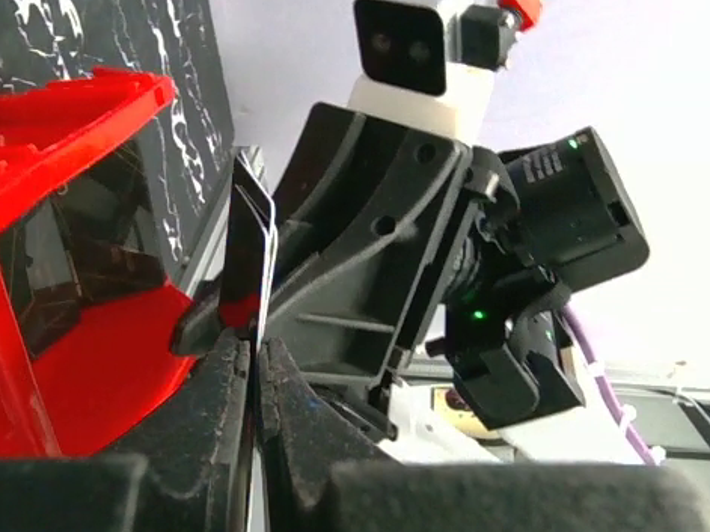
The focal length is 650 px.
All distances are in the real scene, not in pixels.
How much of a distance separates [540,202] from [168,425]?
269 mm

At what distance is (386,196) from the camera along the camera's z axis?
0.24 m

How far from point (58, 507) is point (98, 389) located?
0.24 meters

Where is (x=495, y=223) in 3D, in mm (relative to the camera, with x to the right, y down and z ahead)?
(63, -19, 312)

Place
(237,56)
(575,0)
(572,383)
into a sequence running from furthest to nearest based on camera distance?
1. (237,56)
2. (575,0)
3. (572,383)

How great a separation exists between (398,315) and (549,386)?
0.496ft

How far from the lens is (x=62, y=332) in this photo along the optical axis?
284 millimetres

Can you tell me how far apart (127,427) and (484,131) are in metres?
0.47

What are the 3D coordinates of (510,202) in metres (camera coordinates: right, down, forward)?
(0.065, -0.027, 0.292)

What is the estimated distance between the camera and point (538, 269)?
33.6 cm

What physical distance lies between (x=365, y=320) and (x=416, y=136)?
72 millimetres

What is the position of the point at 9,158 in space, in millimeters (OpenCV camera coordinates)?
(-95, -30, 168)

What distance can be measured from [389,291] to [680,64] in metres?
0.43

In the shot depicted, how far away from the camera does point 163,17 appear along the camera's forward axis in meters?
0.43

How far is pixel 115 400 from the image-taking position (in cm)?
24.5

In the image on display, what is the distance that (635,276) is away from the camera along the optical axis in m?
0.72

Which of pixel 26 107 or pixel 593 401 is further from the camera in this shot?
pixel 593 401

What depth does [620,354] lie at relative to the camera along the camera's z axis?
0.80m

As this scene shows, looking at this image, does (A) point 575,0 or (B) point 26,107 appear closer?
(B) point 26,107

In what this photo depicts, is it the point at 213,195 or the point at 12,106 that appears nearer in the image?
the point at 12,106

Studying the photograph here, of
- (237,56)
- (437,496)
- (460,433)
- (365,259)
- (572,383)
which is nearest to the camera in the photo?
(437,496)

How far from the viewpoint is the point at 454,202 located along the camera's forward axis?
0.26m

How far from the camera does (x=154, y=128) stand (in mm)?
425
